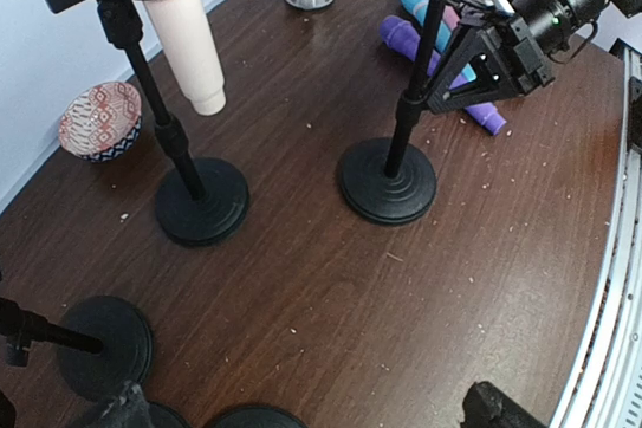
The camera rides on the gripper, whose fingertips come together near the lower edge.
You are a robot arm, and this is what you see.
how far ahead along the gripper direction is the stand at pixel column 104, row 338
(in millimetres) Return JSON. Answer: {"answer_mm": 202}
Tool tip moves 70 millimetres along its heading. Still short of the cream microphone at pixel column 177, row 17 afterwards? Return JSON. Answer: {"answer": true}
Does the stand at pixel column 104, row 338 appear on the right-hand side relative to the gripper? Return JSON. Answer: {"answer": false}
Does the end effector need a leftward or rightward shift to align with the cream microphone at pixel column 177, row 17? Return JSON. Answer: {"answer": "left"}
